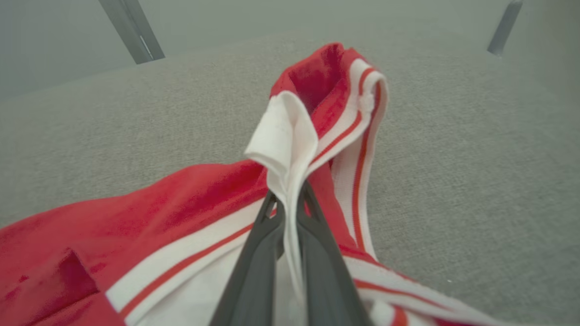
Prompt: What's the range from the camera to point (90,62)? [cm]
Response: ~53.7cm

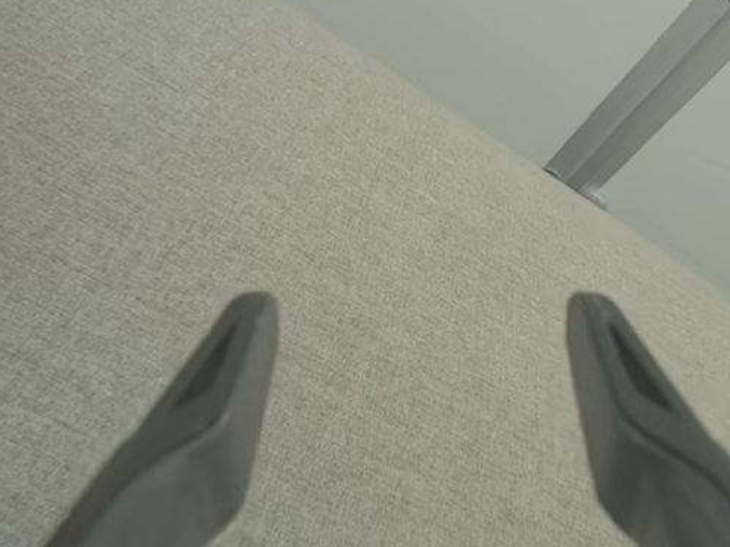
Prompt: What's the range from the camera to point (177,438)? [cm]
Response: ~8.2cm

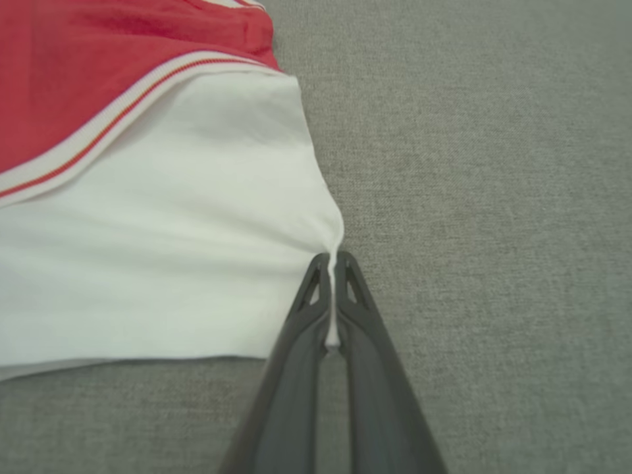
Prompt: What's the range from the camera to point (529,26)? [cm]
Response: ~20.3cm

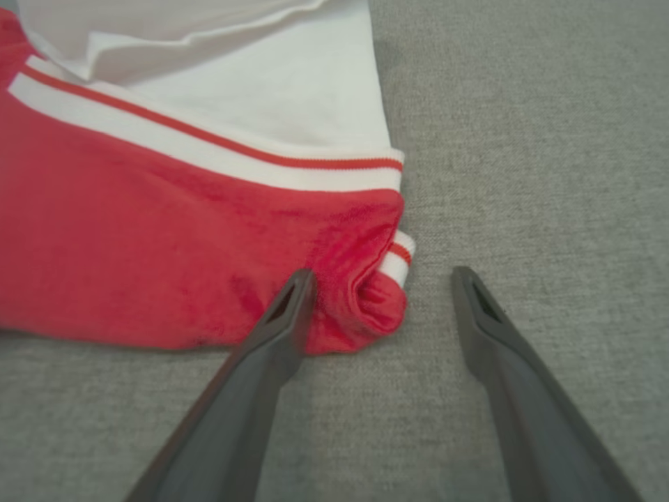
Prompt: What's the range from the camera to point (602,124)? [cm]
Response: ~11.6cm

